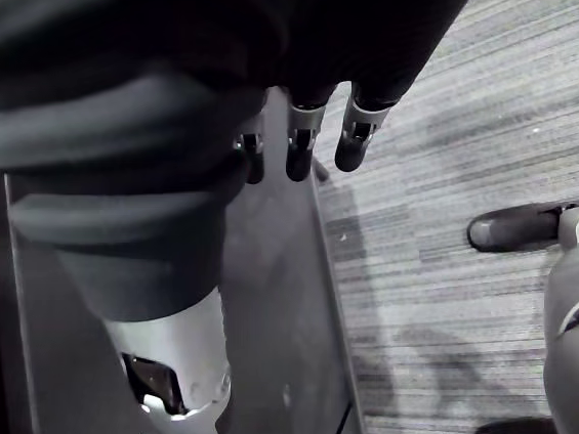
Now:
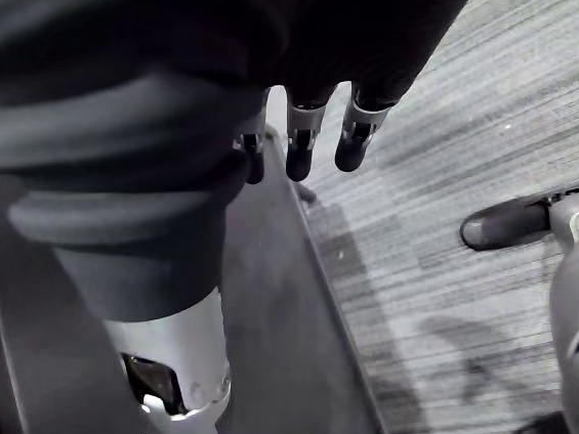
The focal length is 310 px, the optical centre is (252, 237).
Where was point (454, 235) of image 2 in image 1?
[460, 233]
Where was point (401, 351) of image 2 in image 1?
[385, 338]
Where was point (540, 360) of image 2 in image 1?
[520, 366]
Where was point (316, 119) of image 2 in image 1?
on the gripper
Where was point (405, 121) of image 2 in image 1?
[432, 110]
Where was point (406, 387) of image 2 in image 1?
[383, 372]
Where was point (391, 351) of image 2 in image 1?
[376, 336]
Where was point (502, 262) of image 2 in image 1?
[503, 266]
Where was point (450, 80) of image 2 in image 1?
[487, 73]
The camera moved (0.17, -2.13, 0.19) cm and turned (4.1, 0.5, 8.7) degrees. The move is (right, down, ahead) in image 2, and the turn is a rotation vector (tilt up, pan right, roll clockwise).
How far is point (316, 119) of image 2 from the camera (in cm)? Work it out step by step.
In image 1: it moves with the camera, so can't triangulate
Depth: about 12.8 cm
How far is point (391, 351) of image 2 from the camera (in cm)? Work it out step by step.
In image 1: (376, 336)
Lens distortion: small
With the camera's turn undone = (376, 336) rotated by (-4.1, -0.5, -8.7) degrees = (391, 340)
Parallax in y = 340 - 351 = -11 px
Pixels from centre = 340 - 237 = 103 px
Depth = (focal length * move down - pixels from centre * move ahead) / parallax = (310 * (-2.13) - 103 * 0.19) / (-11) = (-660.3 - 19.57) / (-11) = -679.87 / (-11) = 61.8 cm
